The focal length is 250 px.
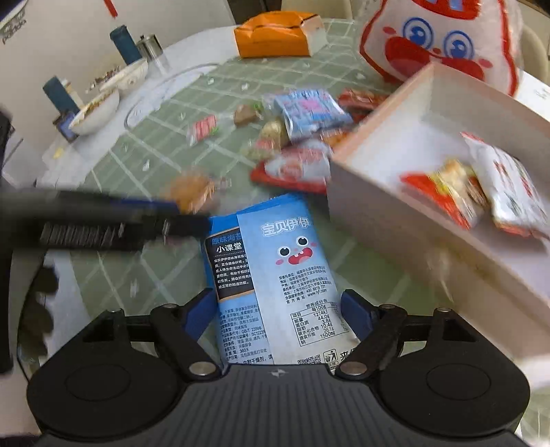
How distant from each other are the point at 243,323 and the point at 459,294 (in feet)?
0.425

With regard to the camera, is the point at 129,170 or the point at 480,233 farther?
the point at 129,170

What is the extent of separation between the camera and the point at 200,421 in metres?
0.039

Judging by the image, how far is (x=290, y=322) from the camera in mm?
125

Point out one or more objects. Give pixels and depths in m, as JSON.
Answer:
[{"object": "blue seaweed packet", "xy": [275, 271], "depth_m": 0.137}]

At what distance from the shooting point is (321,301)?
0.129 meters

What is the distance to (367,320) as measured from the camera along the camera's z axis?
9.4 centimetres

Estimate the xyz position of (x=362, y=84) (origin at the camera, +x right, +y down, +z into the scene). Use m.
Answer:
(0.115, -0.200, 0.292)

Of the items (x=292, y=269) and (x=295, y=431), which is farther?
(x=292, y=269)

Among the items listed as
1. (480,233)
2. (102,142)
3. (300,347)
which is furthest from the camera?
(102,142)

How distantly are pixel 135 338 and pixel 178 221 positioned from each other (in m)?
0.077

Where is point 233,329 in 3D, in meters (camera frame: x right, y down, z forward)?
(-0.024, 0.053, 0.133)

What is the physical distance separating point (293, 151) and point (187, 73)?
458 millimetres

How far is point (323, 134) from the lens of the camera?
0.226 metres

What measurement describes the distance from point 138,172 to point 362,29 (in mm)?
351

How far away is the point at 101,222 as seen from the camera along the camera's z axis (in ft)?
0.289

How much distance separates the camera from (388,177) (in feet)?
0.653

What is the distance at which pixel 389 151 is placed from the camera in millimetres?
200
